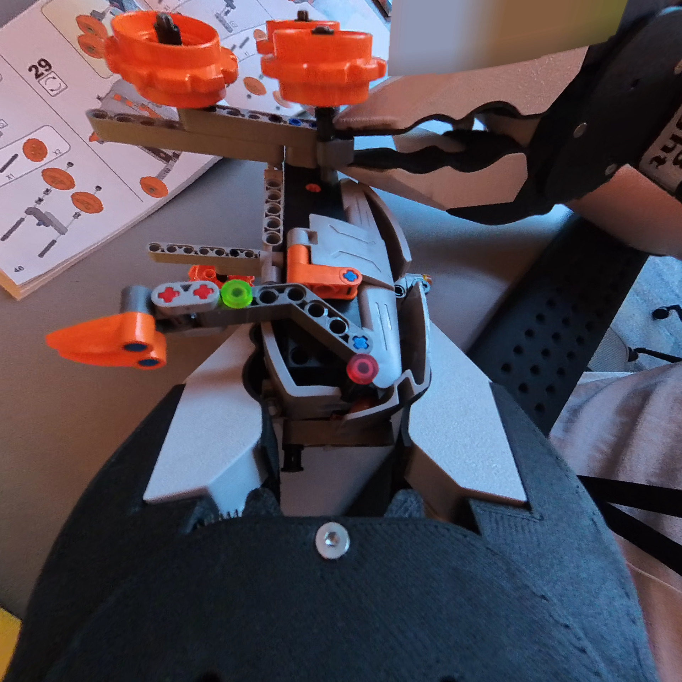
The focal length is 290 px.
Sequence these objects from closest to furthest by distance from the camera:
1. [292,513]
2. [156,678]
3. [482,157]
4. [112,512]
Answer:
[156,678], [112,512], [482,157], [292,513]

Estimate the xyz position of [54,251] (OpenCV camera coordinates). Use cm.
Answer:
(-16.8, -5.2, 16.8)

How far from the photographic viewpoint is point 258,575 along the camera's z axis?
46 millimetres

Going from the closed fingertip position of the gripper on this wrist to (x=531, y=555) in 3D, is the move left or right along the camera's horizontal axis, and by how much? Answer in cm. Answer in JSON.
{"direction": "right", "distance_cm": 3.5}

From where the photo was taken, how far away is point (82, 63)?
0.575 ft

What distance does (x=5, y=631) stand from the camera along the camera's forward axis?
0.441ft

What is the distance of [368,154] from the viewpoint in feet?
0.406

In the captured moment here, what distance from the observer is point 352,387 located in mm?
77

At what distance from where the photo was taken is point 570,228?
11.33 inches

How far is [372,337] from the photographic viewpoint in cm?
9.0

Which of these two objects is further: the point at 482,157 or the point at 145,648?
the point at 482,157

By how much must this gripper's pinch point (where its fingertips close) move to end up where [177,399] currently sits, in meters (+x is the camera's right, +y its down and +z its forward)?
(-0.048, 0.032, -0.068)

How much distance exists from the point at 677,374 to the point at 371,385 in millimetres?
318

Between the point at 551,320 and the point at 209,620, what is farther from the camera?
the point at 551,320

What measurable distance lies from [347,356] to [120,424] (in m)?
0.165

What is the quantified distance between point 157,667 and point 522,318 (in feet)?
0.951

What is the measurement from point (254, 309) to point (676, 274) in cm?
255.4

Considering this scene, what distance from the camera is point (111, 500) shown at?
0.197ft

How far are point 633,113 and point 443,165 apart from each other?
0.094 metres

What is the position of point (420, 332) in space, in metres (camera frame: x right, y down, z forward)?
(0.027, -0.003, 0.098)

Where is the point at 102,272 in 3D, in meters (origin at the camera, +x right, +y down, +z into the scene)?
(-0.147, -0.042, 0.176)

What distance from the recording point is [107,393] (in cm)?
16.9

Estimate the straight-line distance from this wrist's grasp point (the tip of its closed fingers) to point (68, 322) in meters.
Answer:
0.159

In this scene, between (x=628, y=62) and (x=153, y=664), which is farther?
(x=628, y=62)

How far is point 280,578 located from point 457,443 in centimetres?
4.8

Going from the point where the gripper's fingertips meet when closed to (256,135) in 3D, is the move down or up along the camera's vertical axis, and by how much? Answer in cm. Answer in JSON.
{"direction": "up", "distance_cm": 6.7}

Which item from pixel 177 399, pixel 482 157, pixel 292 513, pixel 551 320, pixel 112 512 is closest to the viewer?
pixel 112 512
